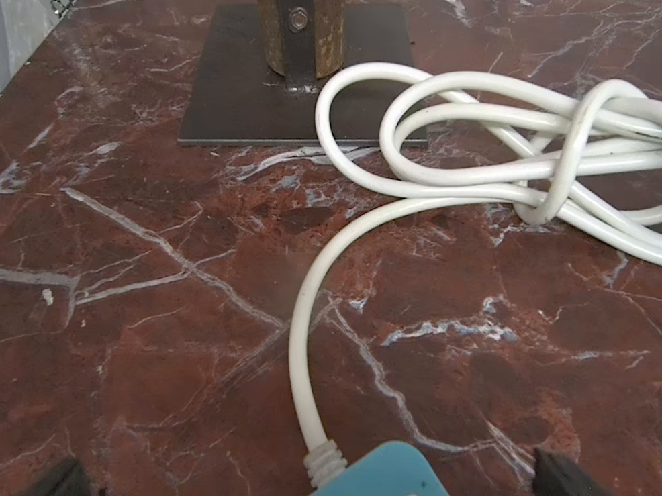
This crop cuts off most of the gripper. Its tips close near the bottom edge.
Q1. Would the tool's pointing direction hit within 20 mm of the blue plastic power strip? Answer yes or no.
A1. No.

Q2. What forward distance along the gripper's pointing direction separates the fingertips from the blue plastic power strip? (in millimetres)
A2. 23 mm.

